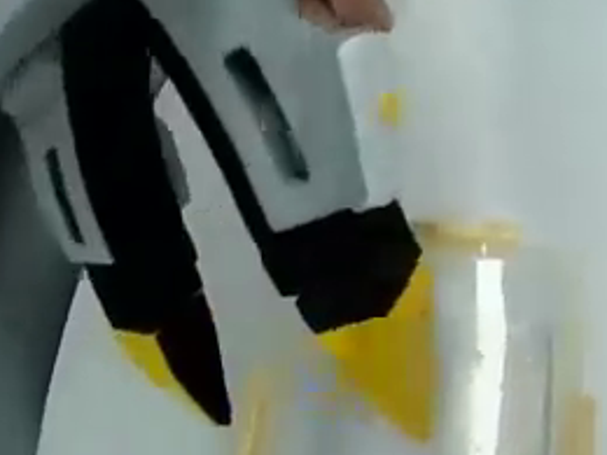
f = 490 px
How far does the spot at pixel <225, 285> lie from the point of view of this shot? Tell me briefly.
About 28.4 centimeters.
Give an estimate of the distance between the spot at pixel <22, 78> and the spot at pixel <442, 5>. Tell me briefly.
Best guess: 33.7 centimeters.
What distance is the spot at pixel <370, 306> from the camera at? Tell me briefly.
The camera is 9.6 centimeters from the spot at pixel <370, 306>.
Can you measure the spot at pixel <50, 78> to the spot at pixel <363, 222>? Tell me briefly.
Best guess: 8.2 centimeters.
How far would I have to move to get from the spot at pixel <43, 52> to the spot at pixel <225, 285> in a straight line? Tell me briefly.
About 19.9 centimeters, straight-line.
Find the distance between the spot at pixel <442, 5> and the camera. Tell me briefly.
Depth: 35.5 centimeters.
